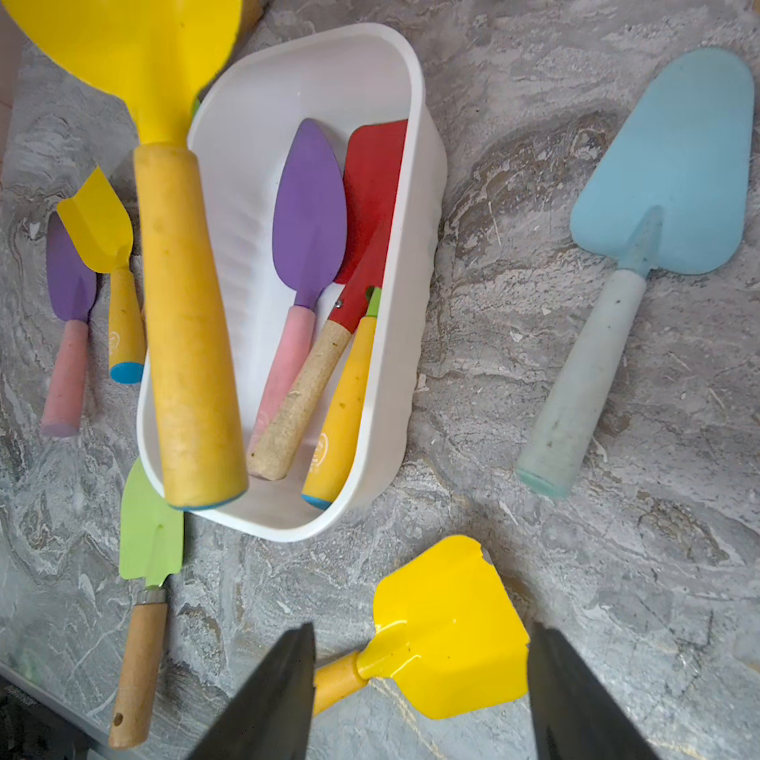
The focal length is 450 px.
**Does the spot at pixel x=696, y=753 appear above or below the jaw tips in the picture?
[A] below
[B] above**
A

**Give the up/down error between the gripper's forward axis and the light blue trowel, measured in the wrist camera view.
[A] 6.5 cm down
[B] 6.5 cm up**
B

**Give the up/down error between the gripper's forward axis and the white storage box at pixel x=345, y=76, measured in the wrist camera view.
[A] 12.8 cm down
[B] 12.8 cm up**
B

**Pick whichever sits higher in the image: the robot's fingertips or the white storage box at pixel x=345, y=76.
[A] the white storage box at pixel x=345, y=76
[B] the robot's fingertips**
A

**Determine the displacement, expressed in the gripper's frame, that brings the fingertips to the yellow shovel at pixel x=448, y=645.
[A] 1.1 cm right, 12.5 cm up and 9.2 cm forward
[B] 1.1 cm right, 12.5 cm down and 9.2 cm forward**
B

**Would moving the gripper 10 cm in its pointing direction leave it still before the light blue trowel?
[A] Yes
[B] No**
A

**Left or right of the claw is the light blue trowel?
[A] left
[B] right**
B

